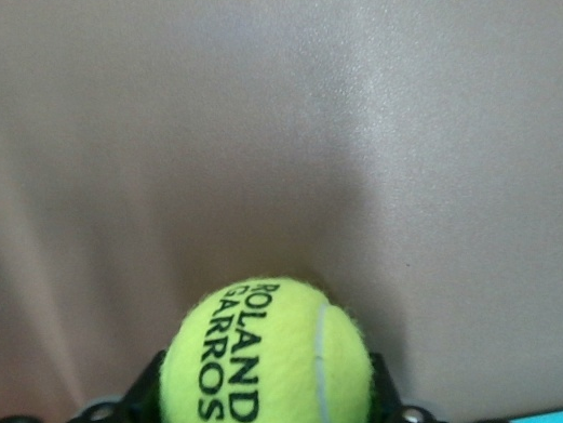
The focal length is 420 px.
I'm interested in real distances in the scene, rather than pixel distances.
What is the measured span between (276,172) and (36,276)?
10.4 cm

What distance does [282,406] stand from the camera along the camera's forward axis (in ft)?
0.36

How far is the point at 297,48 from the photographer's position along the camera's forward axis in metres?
0.15

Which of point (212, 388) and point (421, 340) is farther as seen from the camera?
point (421, 340)

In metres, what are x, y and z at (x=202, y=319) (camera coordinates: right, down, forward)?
(-0.024, 0.033, 0.128)

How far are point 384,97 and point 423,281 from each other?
72 mm

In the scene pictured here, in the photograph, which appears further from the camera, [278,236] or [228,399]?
[278,236]

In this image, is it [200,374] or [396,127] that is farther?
[396,127]

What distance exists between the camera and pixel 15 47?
0.15 metres

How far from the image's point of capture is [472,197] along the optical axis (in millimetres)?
154

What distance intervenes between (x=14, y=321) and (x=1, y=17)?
0.378ft

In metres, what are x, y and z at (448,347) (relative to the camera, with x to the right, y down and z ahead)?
(0.068, 0.055, 0.165)

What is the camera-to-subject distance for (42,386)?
0.580ft

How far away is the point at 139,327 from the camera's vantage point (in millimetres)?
170

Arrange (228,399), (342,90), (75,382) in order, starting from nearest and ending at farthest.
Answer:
(228,399)
(342,90)
(75,382)

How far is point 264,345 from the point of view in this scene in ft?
0.38

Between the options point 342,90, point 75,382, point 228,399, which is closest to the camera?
point 228,399

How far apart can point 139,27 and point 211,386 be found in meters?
0.12

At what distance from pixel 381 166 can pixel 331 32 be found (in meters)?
0.05

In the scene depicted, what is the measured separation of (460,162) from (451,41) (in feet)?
0.14

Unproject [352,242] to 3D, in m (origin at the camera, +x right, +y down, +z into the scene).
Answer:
(0.028, 0.012, 0.160)

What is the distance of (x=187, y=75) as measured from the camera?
15.2 centimetres

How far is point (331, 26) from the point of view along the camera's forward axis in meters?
0.15
